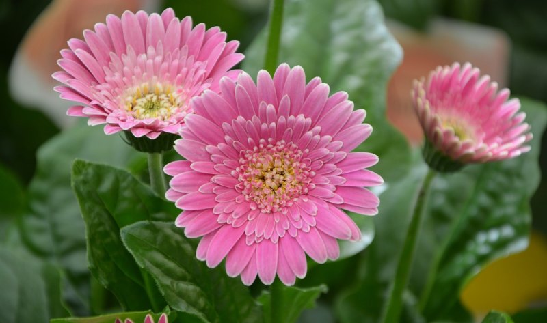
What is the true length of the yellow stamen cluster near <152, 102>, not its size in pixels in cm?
2.7
